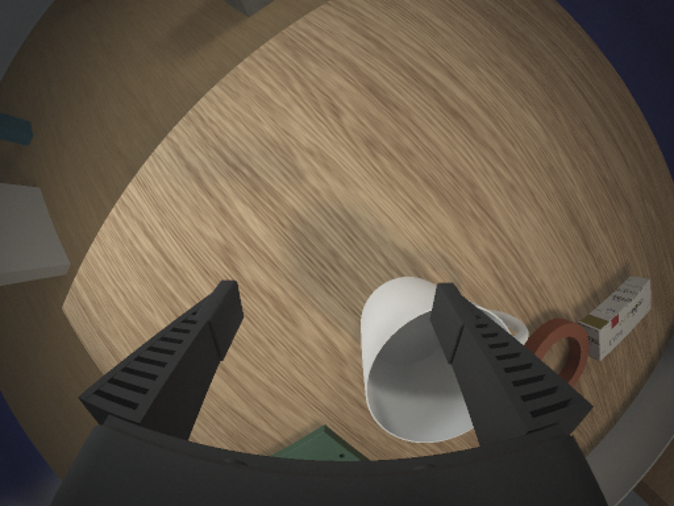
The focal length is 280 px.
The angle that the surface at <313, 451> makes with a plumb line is 90°.
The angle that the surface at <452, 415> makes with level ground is 89°.
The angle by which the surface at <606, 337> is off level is 2°.
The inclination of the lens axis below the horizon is 86°.
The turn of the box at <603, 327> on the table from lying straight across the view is 24°.
